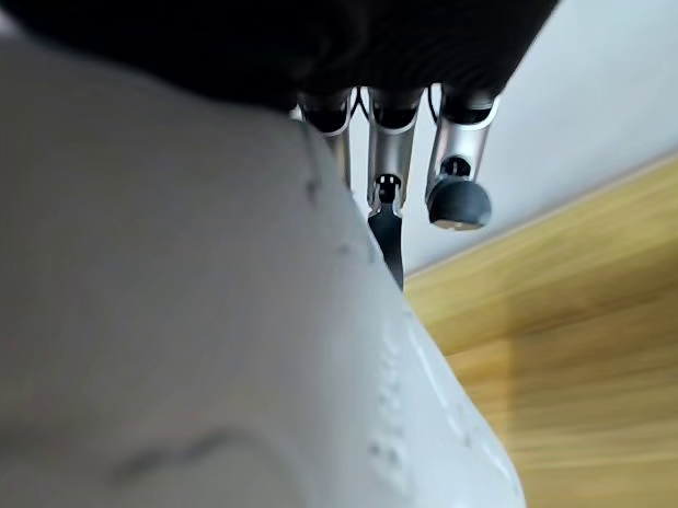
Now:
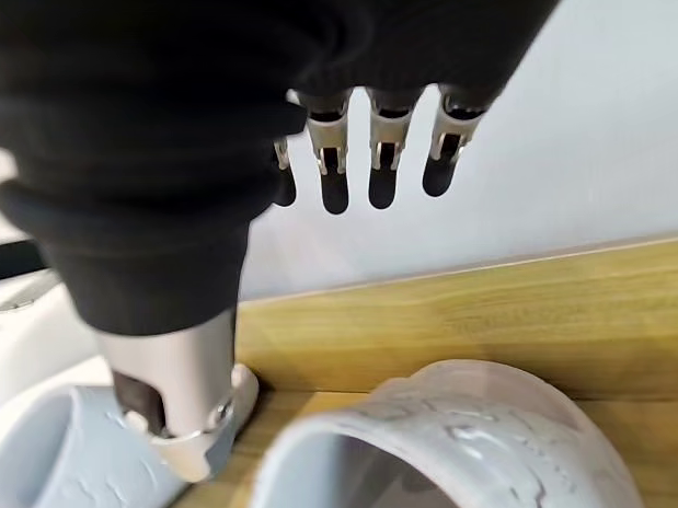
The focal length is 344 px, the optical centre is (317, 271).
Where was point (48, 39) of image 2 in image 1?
on the gripper
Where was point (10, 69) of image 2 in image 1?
on the gripper
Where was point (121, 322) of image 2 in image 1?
on the gripper
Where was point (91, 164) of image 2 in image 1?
on the gripper
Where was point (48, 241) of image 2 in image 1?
on the gripper
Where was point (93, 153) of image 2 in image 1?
on the gripper
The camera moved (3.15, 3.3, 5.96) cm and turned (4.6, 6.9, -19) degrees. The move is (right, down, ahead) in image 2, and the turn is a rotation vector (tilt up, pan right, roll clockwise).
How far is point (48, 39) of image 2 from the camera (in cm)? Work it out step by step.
Same point in image 1: it moves with the camera, so can't triangulate
Depth by eye: about 3.7 cm
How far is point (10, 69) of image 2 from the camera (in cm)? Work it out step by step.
Same point in image 1: it moves with the camera, so can't triangulate
Depth by eye: about 3.9 cm
